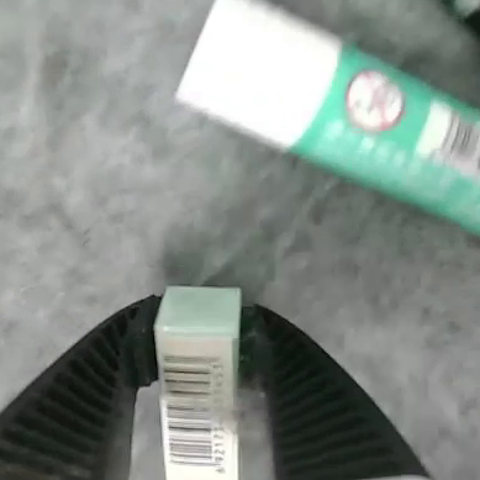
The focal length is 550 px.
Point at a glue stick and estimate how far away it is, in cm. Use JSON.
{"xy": [396, 137], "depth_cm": 9.4}
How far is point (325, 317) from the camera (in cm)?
12.9
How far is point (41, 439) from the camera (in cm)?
8.6
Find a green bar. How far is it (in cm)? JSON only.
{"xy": [196, 328], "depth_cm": 10.8}
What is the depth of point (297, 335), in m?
0.113
